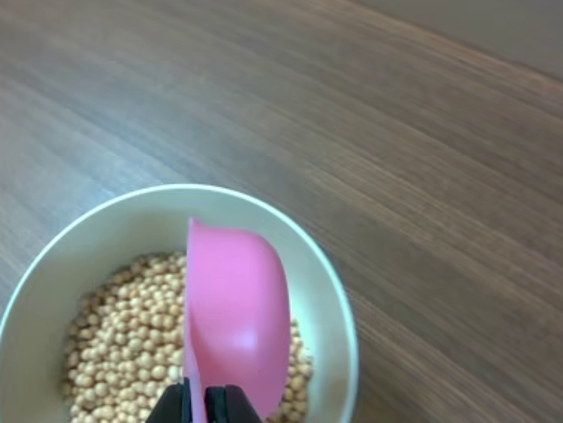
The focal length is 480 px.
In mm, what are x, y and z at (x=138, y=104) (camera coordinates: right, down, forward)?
(-126, -94, 413)

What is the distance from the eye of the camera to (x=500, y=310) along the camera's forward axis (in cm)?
31.4

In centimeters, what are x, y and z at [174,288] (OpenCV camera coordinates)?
(-6.0, 4.3, 25.9)

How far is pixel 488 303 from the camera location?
316 mm

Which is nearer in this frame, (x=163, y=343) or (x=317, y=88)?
(x=163, y=343)

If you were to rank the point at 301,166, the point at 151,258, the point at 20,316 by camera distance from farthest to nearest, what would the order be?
the point at 301,166, the point at 151,258, the point at 20,316

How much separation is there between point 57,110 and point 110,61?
70 millimetres

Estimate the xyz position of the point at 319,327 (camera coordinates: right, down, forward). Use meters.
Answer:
(0.018, 0.057, 0.240)

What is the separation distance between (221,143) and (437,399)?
235 mm

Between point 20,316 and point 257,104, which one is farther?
point 257,104

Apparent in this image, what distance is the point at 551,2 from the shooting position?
0.361m

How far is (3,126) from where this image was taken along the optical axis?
411 millimetres

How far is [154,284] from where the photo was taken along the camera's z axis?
10.36 inches

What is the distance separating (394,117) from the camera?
38.8cm

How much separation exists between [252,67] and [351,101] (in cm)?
9.2

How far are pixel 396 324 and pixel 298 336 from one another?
8.0 cm

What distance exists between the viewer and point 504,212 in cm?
34.5

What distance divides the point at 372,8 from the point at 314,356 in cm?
32.8

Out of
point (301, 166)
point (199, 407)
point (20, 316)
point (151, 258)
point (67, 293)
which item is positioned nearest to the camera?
point (199, 407)

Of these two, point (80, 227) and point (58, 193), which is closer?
point (80, 227)

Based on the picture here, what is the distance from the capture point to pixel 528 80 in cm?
39.8

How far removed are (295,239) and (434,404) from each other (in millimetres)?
139

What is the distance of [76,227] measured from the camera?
0.238 meters
